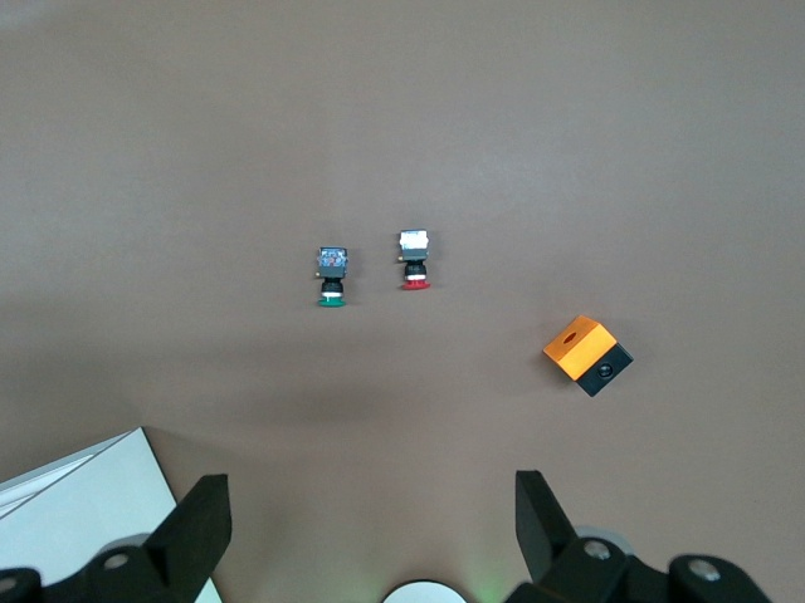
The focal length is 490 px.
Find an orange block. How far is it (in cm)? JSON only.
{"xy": [580, 346], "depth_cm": 60.4}
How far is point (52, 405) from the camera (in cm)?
70.4
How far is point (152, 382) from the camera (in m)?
0.70
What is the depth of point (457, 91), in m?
0.64
